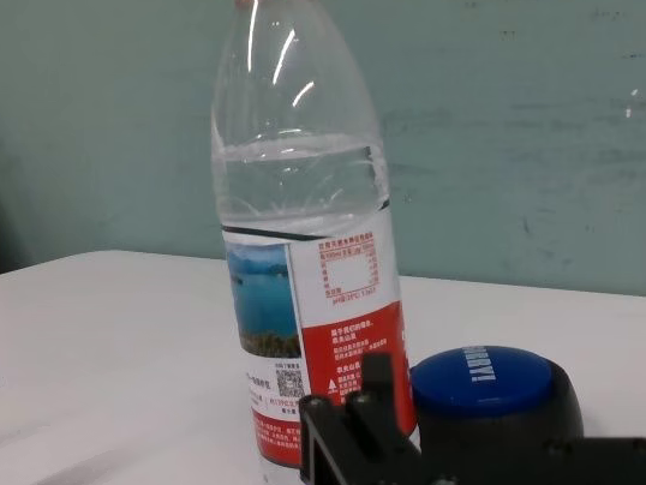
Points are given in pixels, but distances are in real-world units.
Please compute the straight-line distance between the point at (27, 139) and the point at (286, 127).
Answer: 89.0 centimeters
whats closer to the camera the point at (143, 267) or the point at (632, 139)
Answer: The point at (632, 139)
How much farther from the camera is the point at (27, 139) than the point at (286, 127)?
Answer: 79.1 centimeters
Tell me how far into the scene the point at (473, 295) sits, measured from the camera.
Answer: 56.0 centimeters
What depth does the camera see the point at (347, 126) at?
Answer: 25.4 centimeters
